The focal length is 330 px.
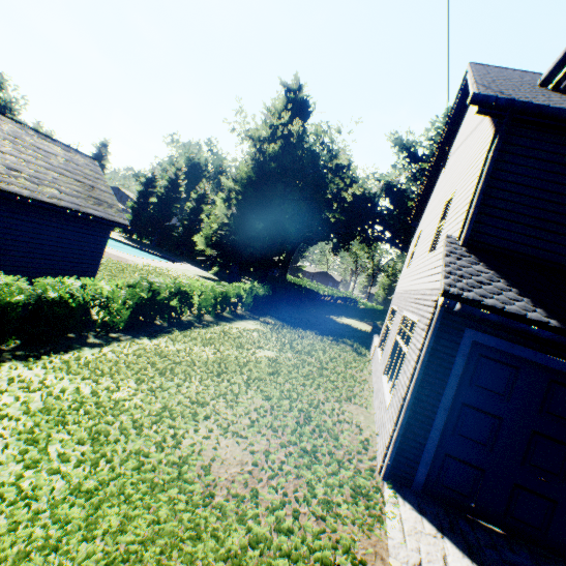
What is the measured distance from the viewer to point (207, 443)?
588 cm

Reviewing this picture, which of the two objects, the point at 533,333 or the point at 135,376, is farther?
the point at 135,376

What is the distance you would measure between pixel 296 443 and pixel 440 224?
6.27 meters

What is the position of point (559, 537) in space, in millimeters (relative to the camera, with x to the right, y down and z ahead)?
(4450, 4085, 5447)

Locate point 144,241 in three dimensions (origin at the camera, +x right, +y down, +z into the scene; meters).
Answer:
(-23.49, -7.11, 56.47)

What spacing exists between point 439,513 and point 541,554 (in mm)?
1653

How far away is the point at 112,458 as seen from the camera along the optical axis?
4.99 metres

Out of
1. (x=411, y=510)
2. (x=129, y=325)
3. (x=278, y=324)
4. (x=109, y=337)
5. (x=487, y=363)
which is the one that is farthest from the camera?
(x=278, y=324)

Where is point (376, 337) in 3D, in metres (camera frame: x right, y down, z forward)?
(5.15, 3.00, 18.33)

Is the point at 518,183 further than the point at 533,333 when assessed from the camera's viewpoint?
Yes

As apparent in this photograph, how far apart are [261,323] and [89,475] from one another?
1580 centimetres

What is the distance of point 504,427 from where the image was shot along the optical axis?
18.6 ft

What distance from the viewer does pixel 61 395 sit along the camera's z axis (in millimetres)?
6433

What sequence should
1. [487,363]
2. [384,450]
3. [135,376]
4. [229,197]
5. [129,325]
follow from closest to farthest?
[487,363] < [384,450] < [135,376] < [129,325] < [229,197]

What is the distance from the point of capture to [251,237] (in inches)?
1486

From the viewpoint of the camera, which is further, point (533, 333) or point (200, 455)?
point (200, 455)

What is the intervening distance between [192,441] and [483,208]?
655 centimetres

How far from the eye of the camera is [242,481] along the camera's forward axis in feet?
17.0

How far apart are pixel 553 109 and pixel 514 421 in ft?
17.1

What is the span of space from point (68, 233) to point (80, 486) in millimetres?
10311

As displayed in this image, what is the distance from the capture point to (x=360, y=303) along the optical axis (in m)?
68.8

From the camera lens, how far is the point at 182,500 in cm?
450

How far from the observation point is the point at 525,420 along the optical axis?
559 cm
